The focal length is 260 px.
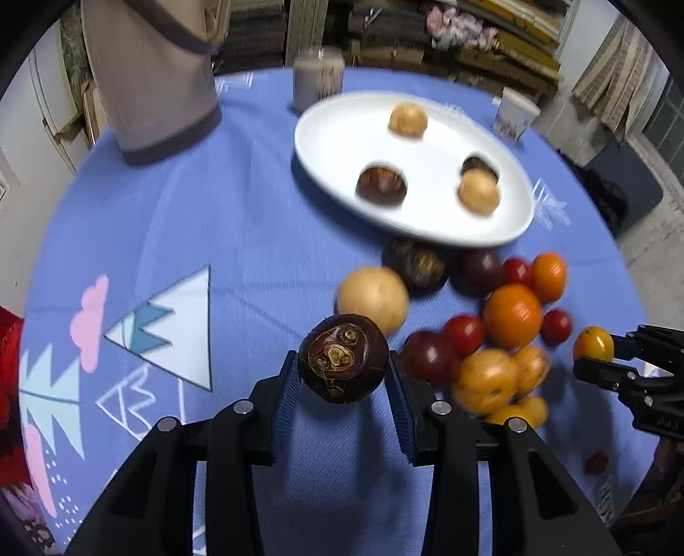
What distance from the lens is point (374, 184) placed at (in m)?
0.20

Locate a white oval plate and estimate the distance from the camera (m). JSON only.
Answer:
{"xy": [342, 128], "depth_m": 0.262}

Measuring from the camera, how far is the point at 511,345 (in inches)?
6.16

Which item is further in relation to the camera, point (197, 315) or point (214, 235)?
point (214, 235)

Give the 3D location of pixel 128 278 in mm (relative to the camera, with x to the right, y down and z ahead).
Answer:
(-185, -11, 172)

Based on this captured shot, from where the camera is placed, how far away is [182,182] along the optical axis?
222mm

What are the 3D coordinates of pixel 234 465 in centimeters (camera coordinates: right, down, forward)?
(-2.8, 4.4, 5.2)

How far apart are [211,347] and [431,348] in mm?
139

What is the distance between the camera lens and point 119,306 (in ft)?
0.53

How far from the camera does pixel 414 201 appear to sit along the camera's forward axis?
0.22 meters

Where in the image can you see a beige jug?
(154, 77)

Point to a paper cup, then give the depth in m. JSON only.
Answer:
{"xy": [515, 113], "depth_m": 0.287}

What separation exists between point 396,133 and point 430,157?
5.4 cm

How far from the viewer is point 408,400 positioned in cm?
8.4

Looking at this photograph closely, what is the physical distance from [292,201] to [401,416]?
19.1 cm

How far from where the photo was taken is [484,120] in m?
0.36

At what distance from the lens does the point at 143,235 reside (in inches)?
7.52

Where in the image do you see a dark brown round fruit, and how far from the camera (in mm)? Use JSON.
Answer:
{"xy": [338, 377], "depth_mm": 105}

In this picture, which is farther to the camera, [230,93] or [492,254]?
[230,93]

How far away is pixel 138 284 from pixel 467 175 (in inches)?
12.27

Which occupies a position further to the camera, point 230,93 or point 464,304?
point 230,93

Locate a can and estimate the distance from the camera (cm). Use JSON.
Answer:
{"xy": [319, 77], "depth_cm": 23.7}
